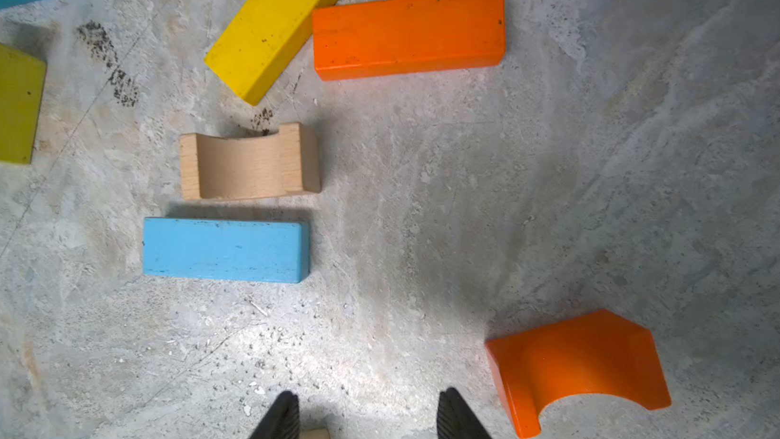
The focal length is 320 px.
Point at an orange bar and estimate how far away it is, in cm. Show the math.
Position in the image: (443, 31)
Endpoints: (314, 45), (504, 25)
Apparent size = sqrt((504 - 314)**2 + (45 - 25)**2) = 191 px
True size ~ 8.9 cm
Distance from the camera = focal length * true size / apparent size = 320 * 8.9 / 191 = 14.9 cm
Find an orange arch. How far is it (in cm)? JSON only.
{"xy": [595, 353], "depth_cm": 14.1}
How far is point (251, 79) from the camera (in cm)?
16.0
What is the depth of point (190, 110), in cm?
18.0
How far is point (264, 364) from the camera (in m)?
0.177
